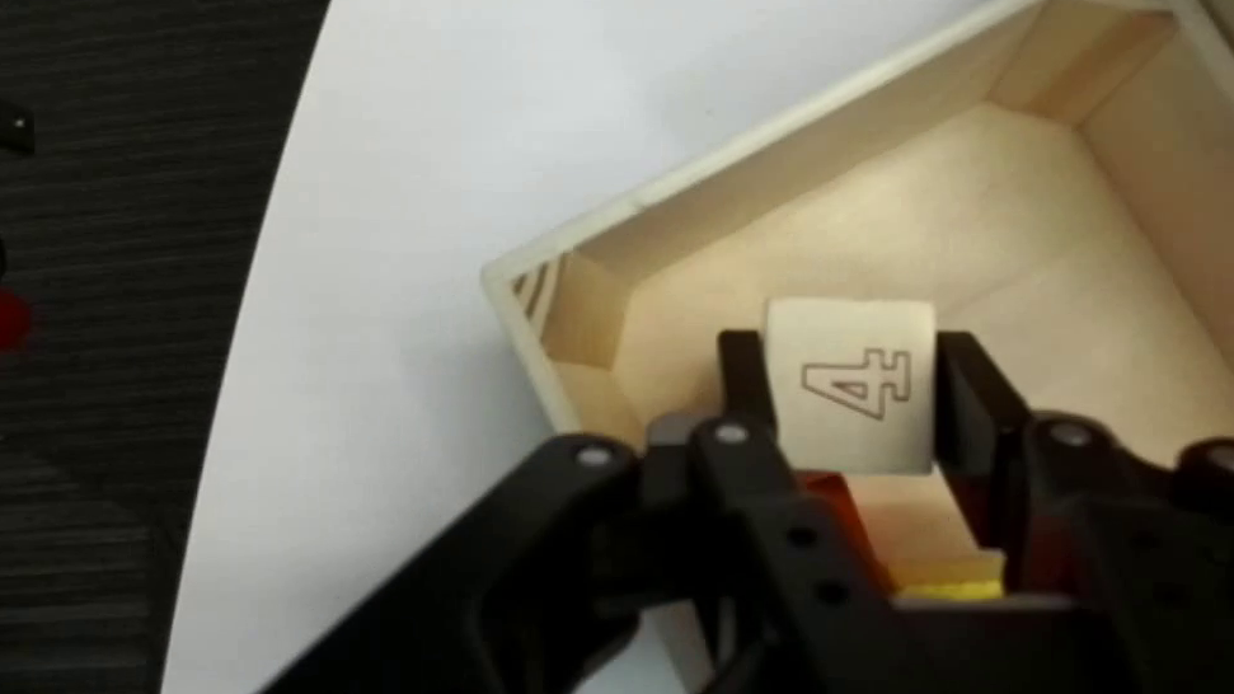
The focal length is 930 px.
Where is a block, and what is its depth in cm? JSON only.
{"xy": [850, 385], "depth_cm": 16.0}
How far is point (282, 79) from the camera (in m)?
1.062
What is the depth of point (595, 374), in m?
0.203
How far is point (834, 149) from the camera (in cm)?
19.5
